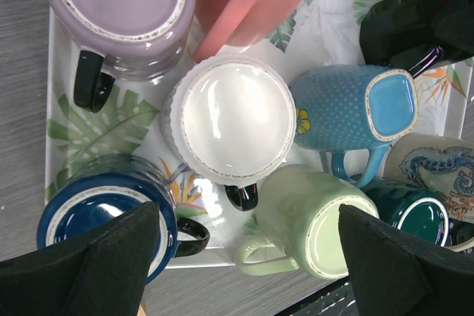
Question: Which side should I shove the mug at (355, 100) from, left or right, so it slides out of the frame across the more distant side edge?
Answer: right

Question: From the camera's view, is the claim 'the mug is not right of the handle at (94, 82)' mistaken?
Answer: yes

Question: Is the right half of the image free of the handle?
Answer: yes

